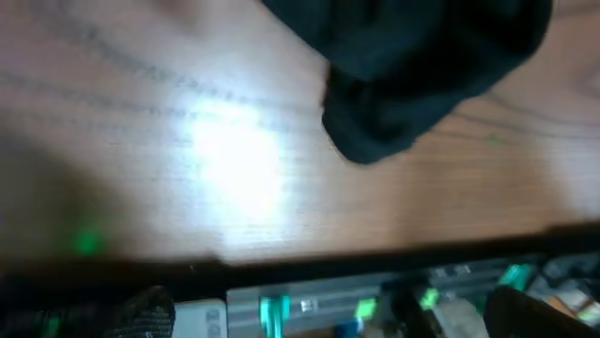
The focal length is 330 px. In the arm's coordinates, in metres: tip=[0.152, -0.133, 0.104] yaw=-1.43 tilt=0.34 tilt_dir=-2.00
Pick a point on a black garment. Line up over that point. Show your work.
Black garment: at (417, 52)
Spot straight below the gripper: (269, 124)
Gap right in the picture ≈ 0.066 m
Gap up in the picture ≈ 0.043 m
Picture right, in the arm's axes = (cos(yaw), sin(yaw)) = (cos(-1.43), sin(-1.43)) = (0.140, -0.990)
Picture up, in the arm's axes = (-sin(yaw), cos(yaw)) = (0.990, 0.140)
Move = gap right × picture right + gap up × picture up = 0.066 × (0.140, -0.990) + 0.043 × (0.990, 0.140) = (0.052, -0.059) m
Target = tip + move = (0.152, -0.133) + (0.052, -0.059) = (0.204, -0.192) m
Length of the move = √(0.052² + (-0.059)²) = 0.079 m
Lined up before the move (within 0.02 m)? 0.079 ≥ 0.02, so no
